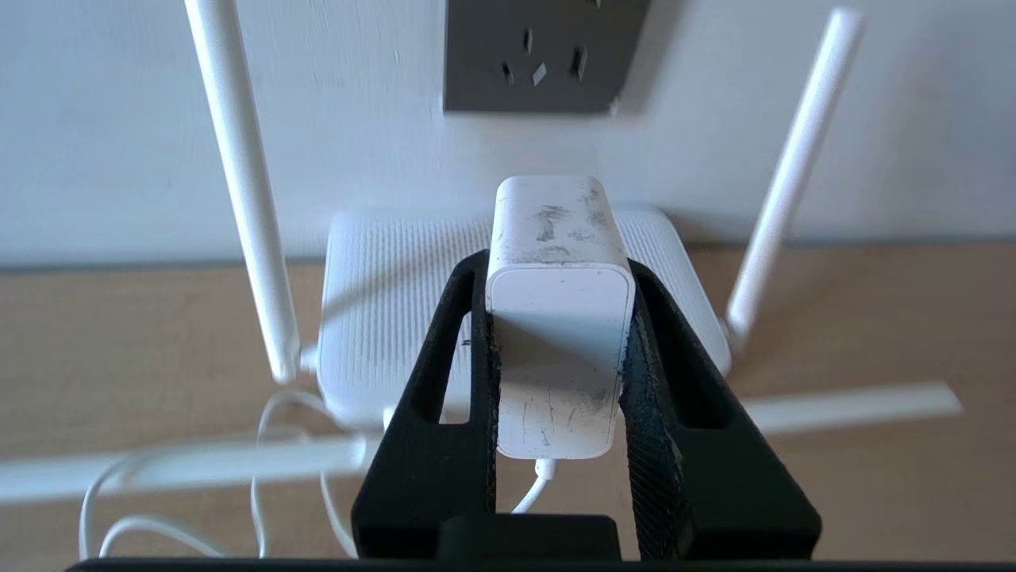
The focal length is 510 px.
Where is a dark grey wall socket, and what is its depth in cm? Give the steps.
Location: (539, 55)
Edges: (444, 58), (635, 58)
Size in the image = 635 - 444 = 191 px
Physical size ≈ 9.2 cm
Distance = focal length · physical size / size in the image = 510 · 9.2 / 191 = 24.6 cm
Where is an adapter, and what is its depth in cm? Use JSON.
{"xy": [556, 317], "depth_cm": 10.5}
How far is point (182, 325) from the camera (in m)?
0.289
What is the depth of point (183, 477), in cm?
23.0
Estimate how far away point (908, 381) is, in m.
0.288
